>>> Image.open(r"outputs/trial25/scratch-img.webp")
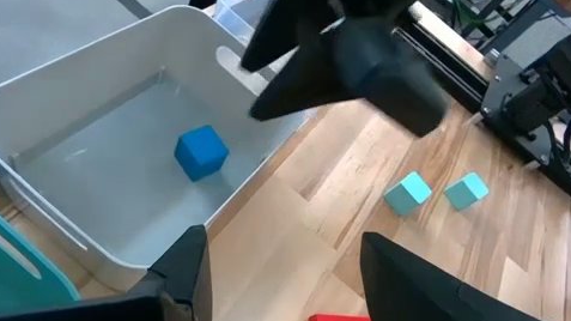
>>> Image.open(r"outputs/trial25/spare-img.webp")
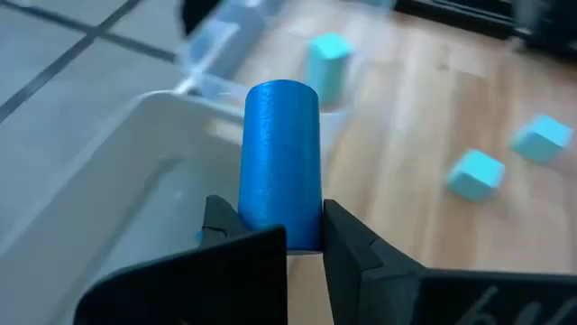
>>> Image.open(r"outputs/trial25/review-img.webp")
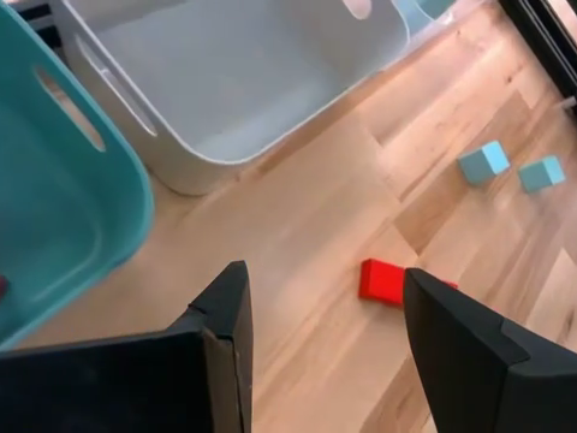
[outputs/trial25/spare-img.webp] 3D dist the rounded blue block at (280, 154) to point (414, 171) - 0.21m
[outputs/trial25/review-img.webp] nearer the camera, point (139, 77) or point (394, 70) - point (139, 77)
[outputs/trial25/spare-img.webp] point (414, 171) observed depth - 0.28m
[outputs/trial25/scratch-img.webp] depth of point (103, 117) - 0.32m
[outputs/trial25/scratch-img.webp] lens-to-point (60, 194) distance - 0.27m
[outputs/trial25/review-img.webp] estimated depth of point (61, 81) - 0.17m
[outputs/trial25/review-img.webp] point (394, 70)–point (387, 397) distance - 0.29m
